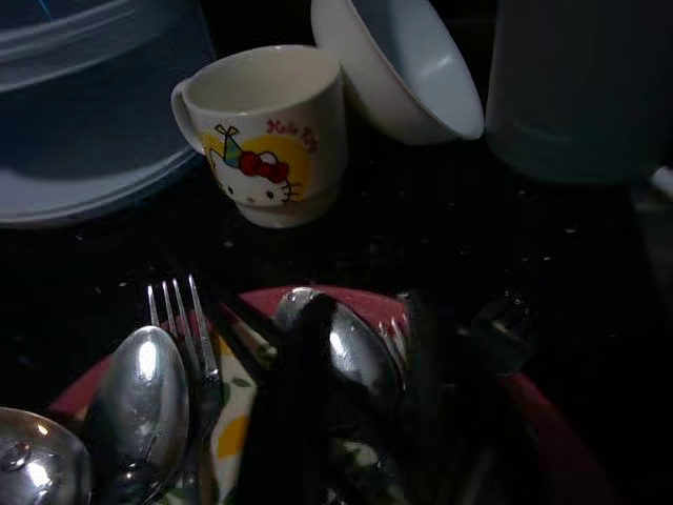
[request] Distance of the cartoon mug at x=268, y=132 relative to the point at x=147, y=347?
1: 114 mm
2: 368 mm
3: 205 mm
4: 63 mm
[reply] 1
[request] Say the depth of the point at x=33, y=49.
1: 220 mm
2: 453 mm
[reply] 1
[request] Does the cartoon mug at x=268, y=132 lie farther from the camera than the spoon bowl at x=357, y=351?
1: Yes
2: No
[reply] 1
[request] quick q: the point at x=2, y=223 under 100 mm from the cam?
1: No
2: Yes
[reply] 1
[request] does the point at x=559, y=314 sit closer to the lens than the point at x=18, y=228 does
1: No
2: Yes
[reply] 2
[request] Tell me the distance from the camera to the point at x=369, y=273.
1: 391 mm
2: 641 mm
3: 1052 mm
4: 239 mm
[reply] 4
